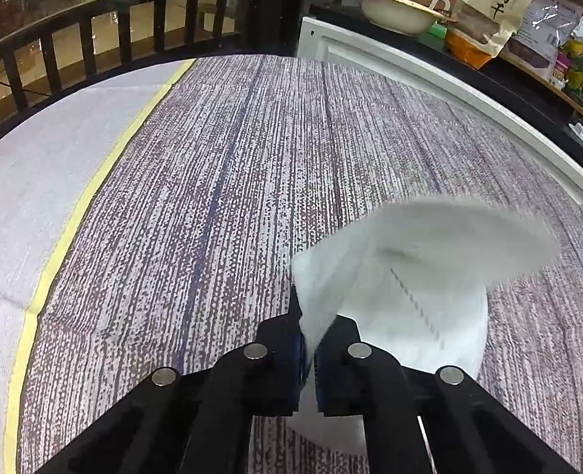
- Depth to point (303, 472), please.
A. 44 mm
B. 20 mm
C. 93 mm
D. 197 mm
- C.
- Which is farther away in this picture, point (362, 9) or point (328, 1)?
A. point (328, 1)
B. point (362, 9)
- A.
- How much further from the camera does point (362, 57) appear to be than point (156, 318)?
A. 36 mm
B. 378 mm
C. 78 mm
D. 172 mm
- B.
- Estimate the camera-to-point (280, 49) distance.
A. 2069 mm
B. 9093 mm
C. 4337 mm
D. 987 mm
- D.
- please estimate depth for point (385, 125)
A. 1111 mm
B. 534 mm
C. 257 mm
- C.
